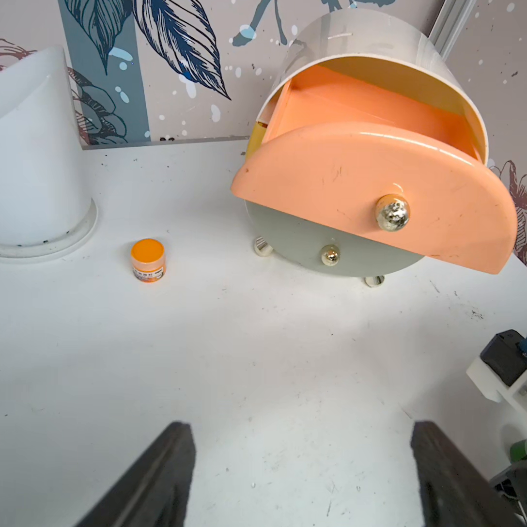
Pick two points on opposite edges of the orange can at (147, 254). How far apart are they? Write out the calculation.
Real size: about 4.4 cm
Opposite edges: (147, 239), (147, 282)
Size in the image = 282 - 239 = 43 px
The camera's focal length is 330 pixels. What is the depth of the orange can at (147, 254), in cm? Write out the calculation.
Distance = focal length * real size / size in the image = 330 * 4.4 / 43 = 33.8 cm
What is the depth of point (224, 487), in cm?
26.7
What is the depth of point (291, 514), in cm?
26.9
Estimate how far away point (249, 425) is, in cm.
30.1
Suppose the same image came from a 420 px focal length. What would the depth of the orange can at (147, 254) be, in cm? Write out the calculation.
Distance = focal length * real size / size in the image = 420 * 4.4 / 43 = 43.0 cm
